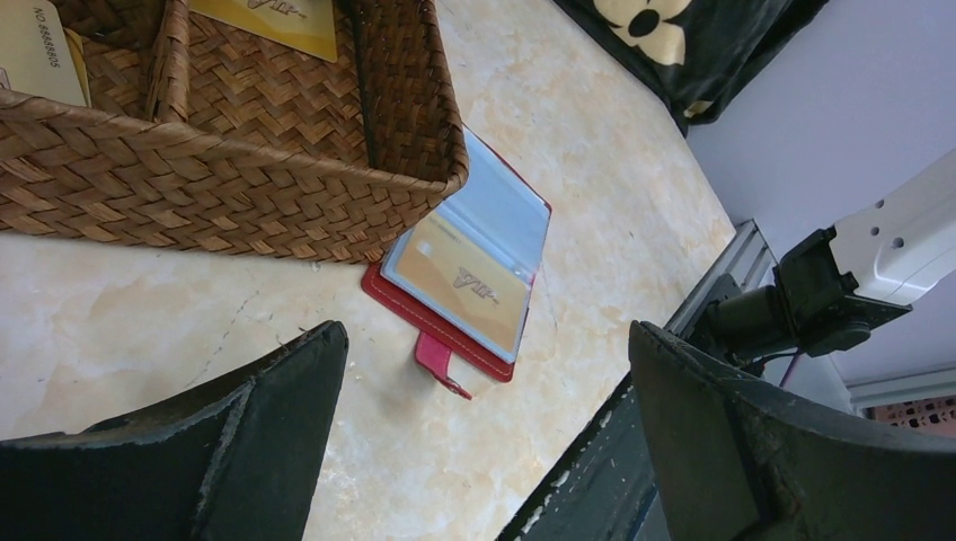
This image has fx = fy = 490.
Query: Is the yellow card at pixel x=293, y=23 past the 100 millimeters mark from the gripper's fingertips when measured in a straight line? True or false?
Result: true
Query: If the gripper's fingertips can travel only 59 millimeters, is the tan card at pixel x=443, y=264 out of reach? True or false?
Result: true
